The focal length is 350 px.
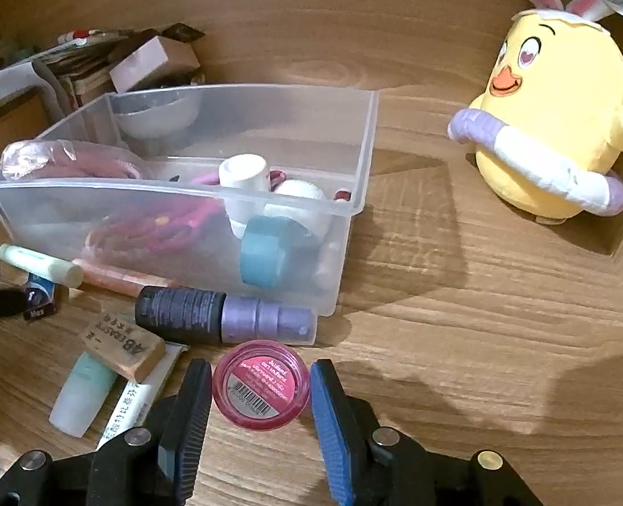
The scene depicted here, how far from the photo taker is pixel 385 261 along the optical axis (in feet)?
0.712

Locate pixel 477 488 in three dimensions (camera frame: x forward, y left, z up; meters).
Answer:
(0.058, -0.039, -0.049)

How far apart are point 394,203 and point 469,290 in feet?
0.308

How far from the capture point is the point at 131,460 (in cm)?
6.0

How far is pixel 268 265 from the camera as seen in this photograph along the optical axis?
16.5 centimetres

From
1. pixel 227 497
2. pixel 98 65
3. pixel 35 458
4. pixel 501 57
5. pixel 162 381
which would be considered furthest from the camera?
pixel 98 65

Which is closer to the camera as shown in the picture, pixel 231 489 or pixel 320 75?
pixel 231 489

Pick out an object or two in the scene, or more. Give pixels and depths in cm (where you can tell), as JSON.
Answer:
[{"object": "small pink jar", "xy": [262, 390], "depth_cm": 11.6}, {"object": "yellow chick plush", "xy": [556, 122]}, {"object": "dark purple bottle", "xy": [225, 316], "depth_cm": 15.7}, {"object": "pale green tube", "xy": [39, 263], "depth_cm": 17.6}, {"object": "white tube", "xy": [136, 402], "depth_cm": 13.0}, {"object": "pink lip gloss", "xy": [119, 276], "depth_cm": 18.7}]

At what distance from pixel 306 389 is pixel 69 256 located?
189 millimetres

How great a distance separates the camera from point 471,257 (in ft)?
0.725

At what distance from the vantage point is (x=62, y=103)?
0.895 ft

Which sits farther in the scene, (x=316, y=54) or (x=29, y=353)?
(x=316, y=54)

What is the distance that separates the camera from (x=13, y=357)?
151mm

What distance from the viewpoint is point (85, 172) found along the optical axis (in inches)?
6.99

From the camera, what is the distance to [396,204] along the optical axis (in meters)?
0.263

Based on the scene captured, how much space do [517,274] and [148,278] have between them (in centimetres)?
23.4

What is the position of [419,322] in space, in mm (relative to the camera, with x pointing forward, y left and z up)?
(182, -59, -36)

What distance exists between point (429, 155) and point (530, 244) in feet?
0.457
